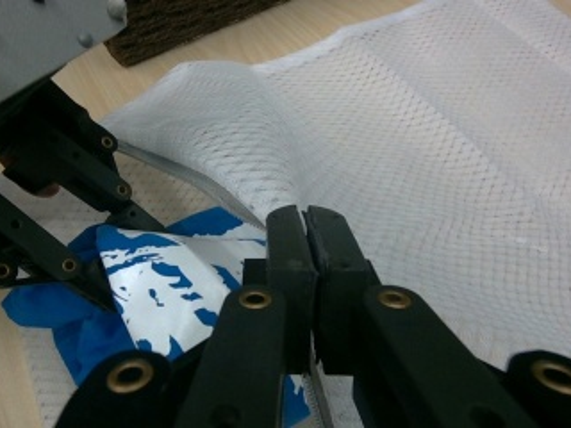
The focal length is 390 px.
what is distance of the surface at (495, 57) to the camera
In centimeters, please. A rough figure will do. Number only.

32

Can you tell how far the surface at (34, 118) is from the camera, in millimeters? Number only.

146

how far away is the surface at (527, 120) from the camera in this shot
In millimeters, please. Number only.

285

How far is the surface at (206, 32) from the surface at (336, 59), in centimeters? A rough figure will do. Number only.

11

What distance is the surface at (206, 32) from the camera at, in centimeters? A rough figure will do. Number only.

32

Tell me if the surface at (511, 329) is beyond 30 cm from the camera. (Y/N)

N.

